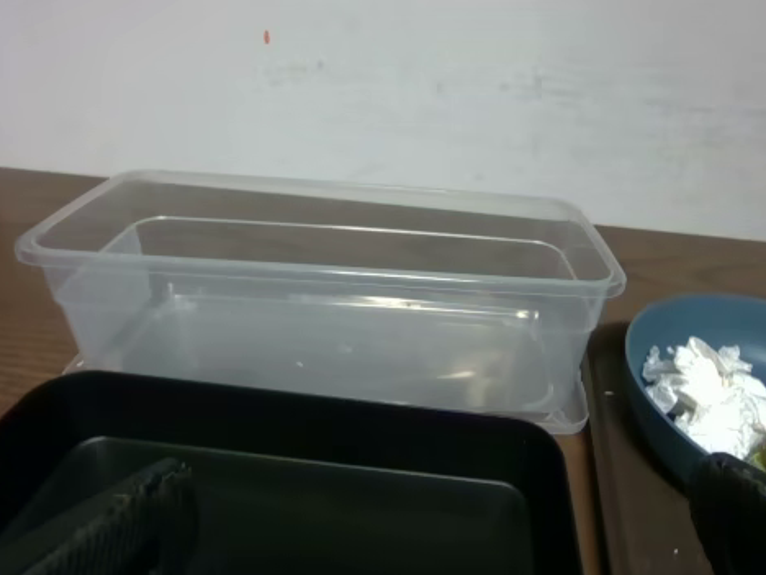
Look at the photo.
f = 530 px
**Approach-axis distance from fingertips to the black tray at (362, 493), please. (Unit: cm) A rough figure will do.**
13 centimeters

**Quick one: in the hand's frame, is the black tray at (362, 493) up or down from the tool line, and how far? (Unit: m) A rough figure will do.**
0.14 meters down

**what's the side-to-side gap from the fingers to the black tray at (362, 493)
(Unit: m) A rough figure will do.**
0.04 meters left

